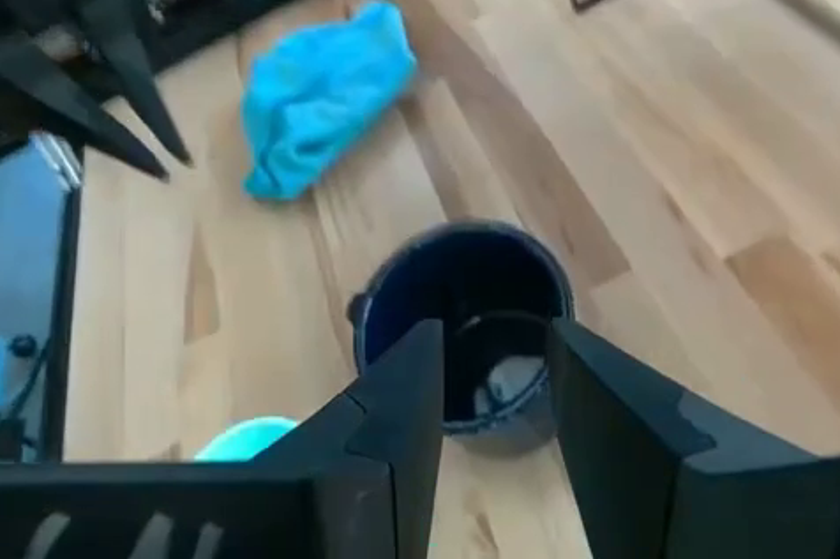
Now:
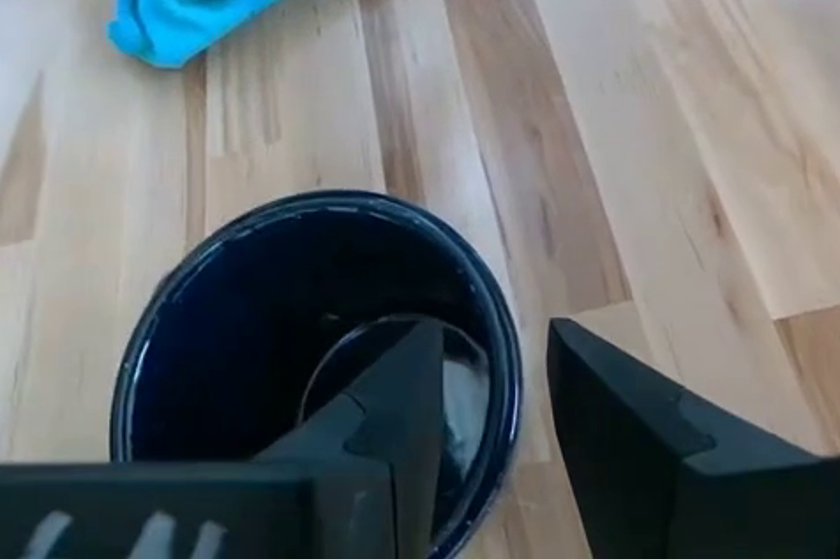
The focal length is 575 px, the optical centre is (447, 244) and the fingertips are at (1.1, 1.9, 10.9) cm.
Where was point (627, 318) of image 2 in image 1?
[631, 281]
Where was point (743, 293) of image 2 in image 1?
[703, 253]
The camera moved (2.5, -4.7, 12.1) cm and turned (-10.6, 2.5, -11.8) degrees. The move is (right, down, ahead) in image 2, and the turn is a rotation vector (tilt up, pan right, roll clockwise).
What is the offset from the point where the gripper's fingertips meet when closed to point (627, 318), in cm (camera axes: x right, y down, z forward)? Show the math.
In image 1: (631, 281)
Lens distortion: small
With the camera's turn undone = (631, 281) rotated by (10.6, -2.5, 11.8) degrees = (603, 209)
Disparity in y = 209 − 318 = -109 px
Pixels from centre = 209 − 244 = -35 px
Depth = (focal length × move down − pixels from centre × move ahead) ÷ disparity = (575 × (-4.7) − (-35) × 12.1) ÷ (-109) = (-2702.5 − (-423.5)) ÷ (-109) = -2279 ÷ (-109) = 20.9 cm
Right of the camera = (x − centre x) × depth ÷ focal length = (627 − 447) × 20.9 ÷ 575 = 6.5 cm
Down from the camera = (y − centre y) × depth ÷ focal length = (318 − 244) × 20.9 ÷ 575 = 2.7 cm
From the fingertips = (right, down, depth) − fingertips = (6.5, 2.7, 20.9) − (1.1, 1.9, 10.9) = (5.4, 0.8, 10.0) cm
If I closed now, would that point be between the fingertips? no
